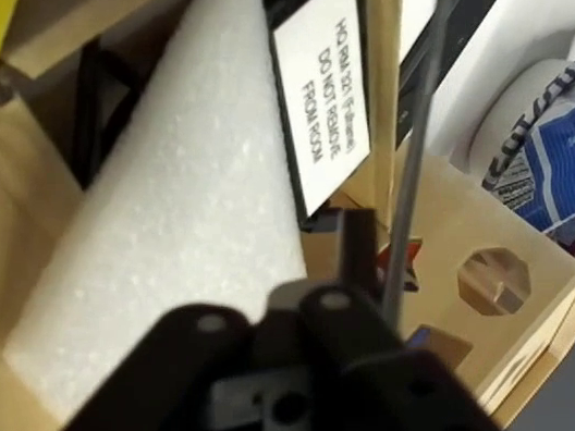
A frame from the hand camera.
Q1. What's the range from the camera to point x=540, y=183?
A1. Approx. 48.6 centimeters

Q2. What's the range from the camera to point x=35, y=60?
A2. Approx. 15.9 centimeters

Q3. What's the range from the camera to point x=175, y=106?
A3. Approx. 18.1 centimeters

